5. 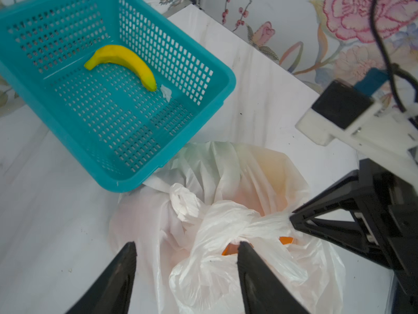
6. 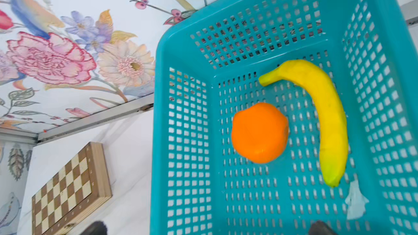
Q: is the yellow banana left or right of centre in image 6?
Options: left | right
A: right
